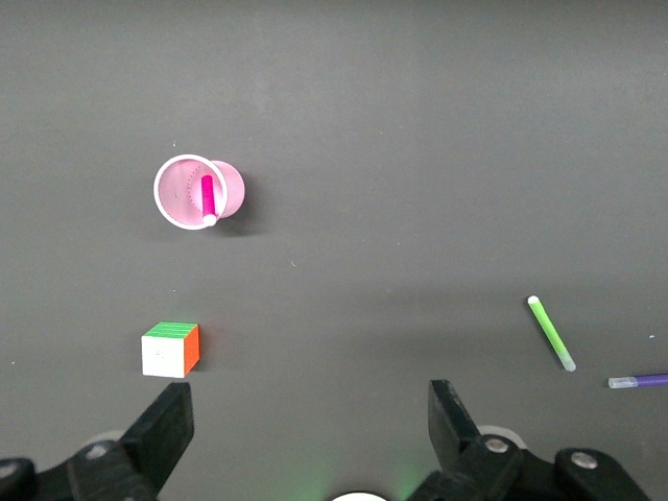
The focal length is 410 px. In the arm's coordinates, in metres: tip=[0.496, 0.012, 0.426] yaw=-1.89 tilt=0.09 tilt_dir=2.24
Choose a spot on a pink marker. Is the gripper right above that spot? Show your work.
Pink marker: pixel (207, 182)
Going straight down, the gripper lands at: (344, 250)
Offset right in the picture ≈ -0.180 m
Offset up in the picture ≈ 0.101 m
Picture right, in the arm's axes = (cos(yaw), sin(yaw)) = (cos(-1.89), sin(-1.89)) = (-0.314, -0.949)
Picture up, in the arm's axes = (-sin(yaw), cos(yaw)) = (0.949, -0.314)
Move = offset right × picture right + offset up × picture up = -0.180 × (-0.314, -0.949) + 0.101 × (0.949, -0.314) = (0.152, 0.139) m
New position = tip + move = (0.496, 0.012) + (0.152, 0.139) = (0.648, 0.151) m
Distance to move = √(0.152² + 0.139²) = 0.206 m
Lined up (within 0.02 m)? 0.206 ≥ 0.02, so no
